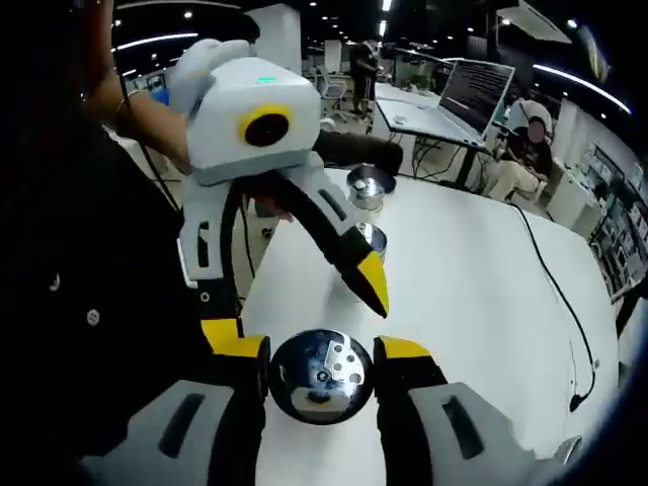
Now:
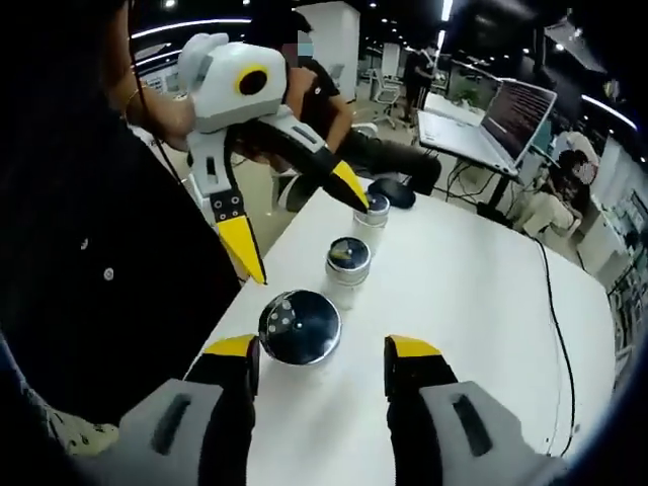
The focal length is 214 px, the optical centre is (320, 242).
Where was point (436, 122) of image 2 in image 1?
[398, 107]
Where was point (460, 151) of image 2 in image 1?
[429, 131]
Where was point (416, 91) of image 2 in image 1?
[363, 83]
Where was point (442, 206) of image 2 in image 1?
[421, 185]
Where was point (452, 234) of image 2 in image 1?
[437, 210]
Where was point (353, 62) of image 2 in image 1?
[297, 63]
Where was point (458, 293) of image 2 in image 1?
[459, 263]
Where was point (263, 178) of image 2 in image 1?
hidden
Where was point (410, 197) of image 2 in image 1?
[390, 182]
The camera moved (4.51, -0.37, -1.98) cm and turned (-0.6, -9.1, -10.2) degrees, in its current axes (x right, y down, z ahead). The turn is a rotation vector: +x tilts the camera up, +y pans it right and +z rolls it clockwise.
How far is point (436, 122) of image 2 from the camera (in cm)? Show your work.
Match in image 1: (398, 107)
Lens distortion: too large to triangulate
Depth by eye ≈ 50.8 cm
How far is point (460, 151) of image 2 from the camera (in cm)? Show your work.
Match in image 1: (429, 131)
Lens distortion: too large to triangulate
Depth by eye ≈ 36.6 cm
